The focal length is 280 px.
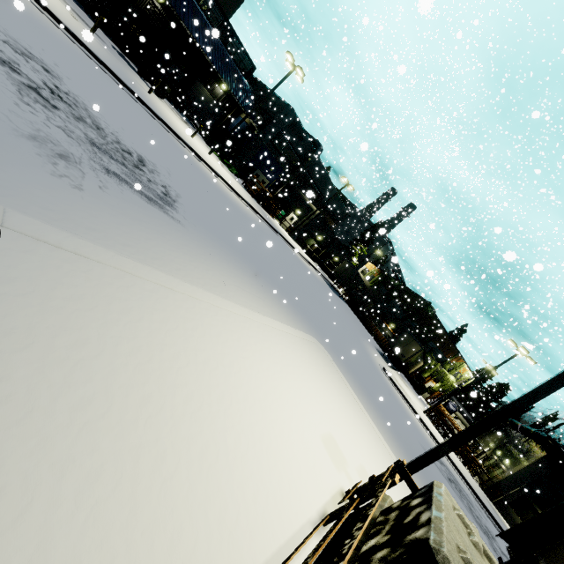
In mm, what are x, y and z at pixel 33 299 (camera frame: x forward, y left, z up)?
(2834, 2502, -173)

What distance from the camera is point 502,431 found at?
3772 cm

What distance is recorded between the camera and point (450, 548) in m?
2.26

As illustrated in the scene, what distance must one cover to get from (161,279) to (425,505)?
15.6 feet

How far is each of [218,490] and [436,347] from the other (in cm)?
4819

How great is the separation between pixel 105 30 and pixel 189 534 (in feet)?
112

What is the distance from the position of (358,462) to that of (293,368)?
258cm

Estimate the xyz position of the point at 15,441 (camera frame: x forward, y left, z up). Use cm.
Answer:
(202, 191, -114)

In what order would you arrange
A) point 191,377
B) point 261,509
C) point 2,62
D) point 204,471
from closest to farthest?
point 204,471
point 261,509
point 191,377
point 2,62

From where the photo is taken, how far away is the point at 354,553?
3.00 meters

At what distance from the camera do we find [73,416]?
7.93 ft

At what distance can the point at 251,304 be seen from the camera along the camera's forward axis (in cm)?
877

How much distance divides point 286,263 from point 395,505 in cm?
1778

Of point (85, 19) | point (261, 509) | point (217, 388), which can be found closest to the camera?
point (261, 509)

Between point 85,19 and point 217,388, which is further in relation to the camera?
point 85,19

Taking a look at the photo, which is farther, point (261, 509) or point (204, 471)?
point (261, 509)

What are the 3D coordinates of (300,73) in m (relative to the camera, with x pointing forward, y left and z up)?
(22.11, -1.49, 16.34)

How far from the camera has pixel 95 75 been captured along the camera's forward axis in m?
12.0

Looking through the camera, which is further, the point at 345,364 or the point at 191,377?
the point at 345,364

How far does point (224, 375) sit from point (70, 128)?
6979mm

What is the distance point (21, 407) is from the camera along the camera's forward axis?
2.18 meters

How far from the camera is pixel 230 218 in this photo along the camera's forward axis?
14914 mm

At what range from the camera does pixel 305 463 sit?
15.9 feet
